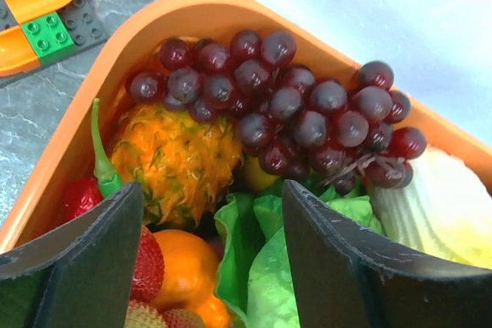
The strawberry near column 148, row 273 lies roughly 5.5 centimetres from the fingertips.
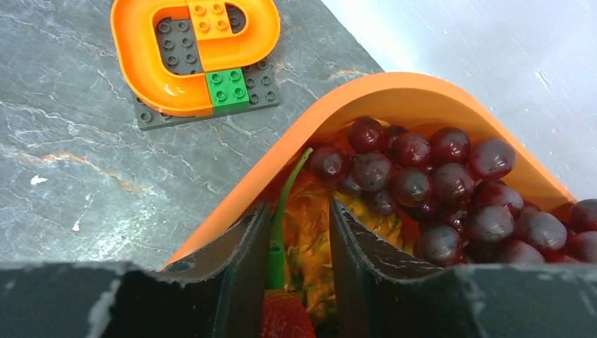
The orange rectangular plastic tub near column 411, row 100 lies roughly 7.8 centimetres from the fingertips.
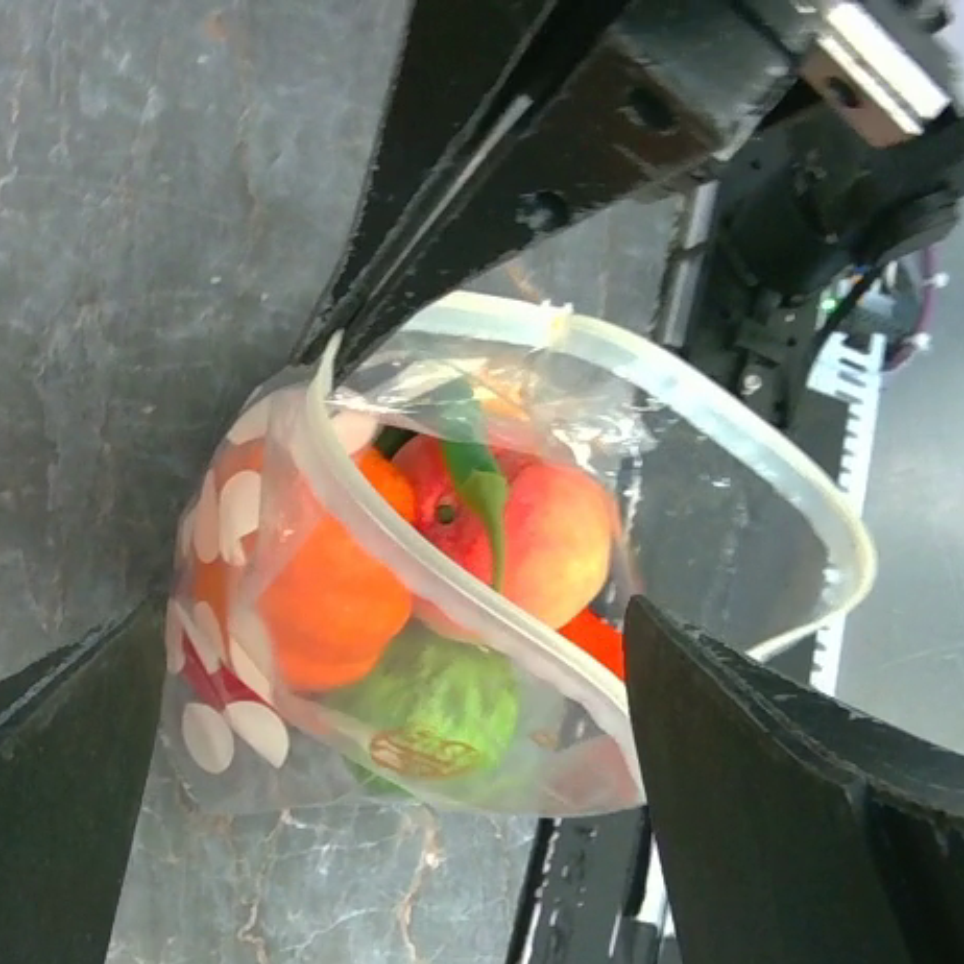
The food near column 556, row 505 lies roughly 13.5 centimetres from the fingertips.
